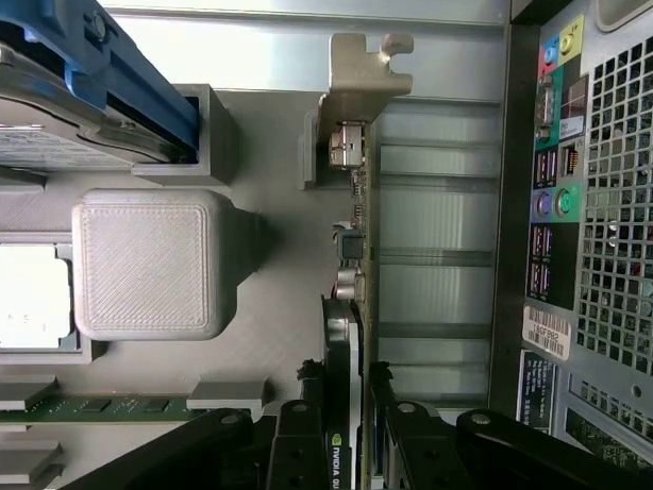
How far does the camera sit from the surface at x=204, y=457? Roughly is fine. Maybe 9 centimetres.
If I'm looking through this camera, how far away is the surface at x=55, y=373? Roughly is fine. About 21 centimetres.
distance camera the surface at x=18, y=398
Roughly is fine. About 19 centimetres.
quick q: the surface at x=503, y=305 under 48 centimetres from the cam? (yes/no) Yes
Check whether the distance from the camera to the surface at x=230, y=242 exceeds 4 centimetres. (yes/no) Yes
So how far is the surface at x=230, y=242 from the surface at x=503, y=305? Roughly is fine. 17 centimetres or so.
